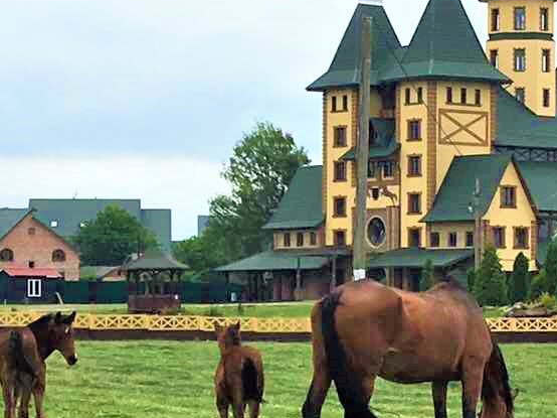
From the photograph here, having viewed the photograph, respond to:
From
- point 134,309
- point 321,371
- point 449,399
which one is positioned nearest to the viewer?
point 321,371

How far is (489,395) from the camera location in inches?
640

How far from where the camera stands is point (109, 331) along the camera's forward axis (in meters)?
46.0

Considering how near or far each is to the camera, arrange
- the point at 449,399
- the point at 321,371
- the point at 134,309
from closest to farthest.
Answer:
the point at 321,371
the point at 449,399
the point at 134,309

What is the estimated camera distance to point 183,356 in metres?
37.7

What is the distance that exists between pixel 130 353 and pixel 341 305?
77.6 ft

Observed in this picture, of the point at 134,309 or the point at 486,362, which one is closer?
the point at 486,362

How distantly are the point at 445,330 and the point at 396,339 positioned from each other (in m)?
0.57

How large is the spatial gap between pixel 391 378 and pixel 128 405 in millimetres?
9319

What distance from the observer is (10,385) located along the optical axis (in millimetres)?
16705

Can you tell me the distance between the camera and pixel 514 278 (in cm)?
7503

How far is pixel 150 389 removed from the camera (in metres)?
28.4

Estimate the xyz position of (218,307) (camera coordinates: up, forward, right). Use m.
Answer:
(-4.65, 77.00, -2.82)

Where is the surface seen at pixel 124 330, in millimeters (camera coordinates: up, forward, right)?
(-3427, 45946, -4346)

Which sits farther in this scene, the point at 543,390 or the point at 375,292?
the point at 543,390

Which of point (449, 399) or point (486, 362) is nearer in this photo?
point (486, 362)

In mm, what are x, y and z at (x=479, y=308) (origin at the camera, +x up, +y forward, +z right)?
(-994, 16361, 2000)

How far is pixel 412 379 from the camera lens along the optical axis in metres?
15.8

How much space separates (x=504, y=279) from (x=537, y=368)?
42.9 metres

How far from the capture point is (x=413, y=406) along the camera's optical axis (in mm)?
25528

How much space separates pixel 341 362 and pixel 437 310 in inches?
50.3

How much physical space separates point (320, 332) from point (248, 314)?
2086 inches

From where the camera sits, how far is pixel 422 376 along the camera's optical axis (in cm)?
1577
